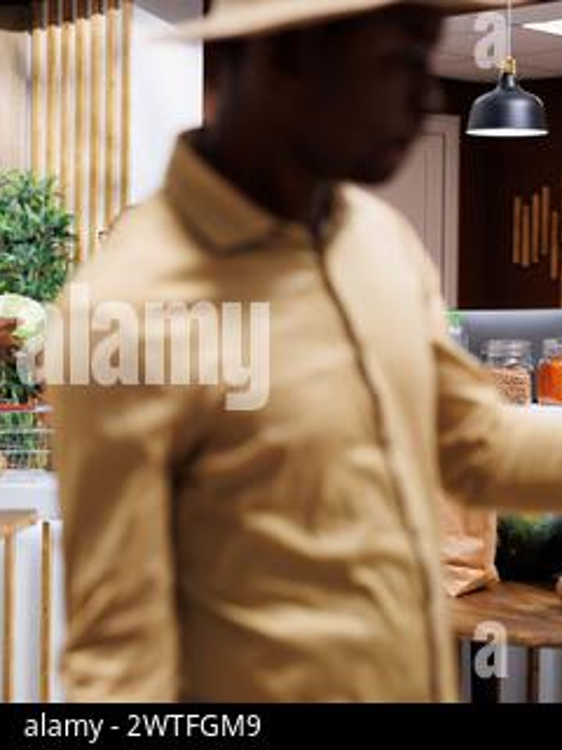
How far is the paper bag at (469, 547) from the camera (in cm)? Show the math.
Opposite edges: (453, 499), (454, 596)
True size ≈ 20.1 cm
Size in the image = √((454 − 453)² + (596 − 499)²) = 97 px
Focal length ≈ 1360 px
Distance = focal length × true size ÷ size in the image = 1360 × 20.1 ÷ 97 = 281.8 cm
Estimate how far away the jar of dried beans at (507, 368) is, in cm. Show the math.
Opposite edges: (513, 339), (513, 403)
True size ≈ 20.2 cm
Size in the image = 403 − 339 = 64 px
Distance = focal length × true size ÷ size in the image = 1360 × 20.2 ÷ 64 = 429.2 cm
